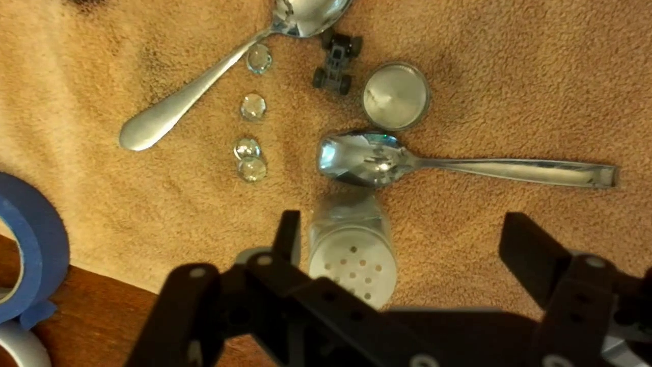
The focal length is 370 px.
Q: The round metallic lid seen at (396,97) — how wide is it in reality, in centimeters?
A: about 4.3 centimeters
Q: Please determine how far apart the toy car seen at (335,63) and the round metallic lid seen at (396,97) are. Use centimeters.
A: about 4.7 centimeters
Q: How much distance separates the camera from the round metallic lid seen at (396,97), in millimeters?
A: about 251 millimeters
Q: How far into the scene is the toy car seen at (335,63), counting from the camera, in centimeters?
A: about 23.8 centimeters
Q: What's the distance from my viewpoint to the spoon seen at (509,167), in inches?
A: about 10.0 inches
